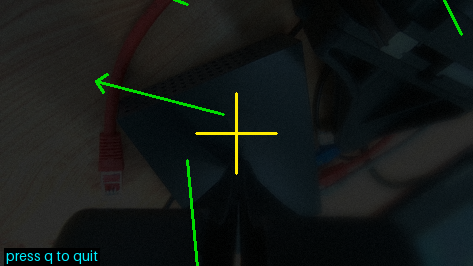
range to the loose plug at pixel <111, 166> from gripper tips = 7.8 centimetres
